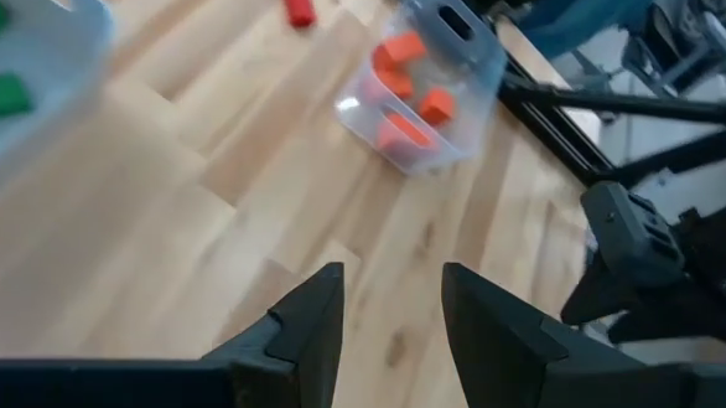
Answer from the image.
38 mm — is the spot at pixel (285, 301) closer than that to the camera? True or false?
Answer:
False
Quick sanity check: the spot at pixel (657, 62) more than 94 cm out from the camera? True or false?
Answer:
True
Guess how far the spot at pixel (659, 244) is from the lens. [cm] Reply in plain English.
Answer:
The estimated depth of the spot at pixel (659, 244) from the camera is 24 cm.
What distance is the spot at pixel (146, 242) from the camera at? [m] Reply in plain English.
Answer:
From the viewpoint of this photo, the spot at pixel (146, 242) is 0.29 m away.
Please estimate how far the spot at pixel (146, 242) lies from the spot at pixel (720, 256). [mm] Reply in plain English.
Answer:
Straight-line distance, the spot at pixel (146, 242) to the spot at pixel (720, 256): 382 mm.
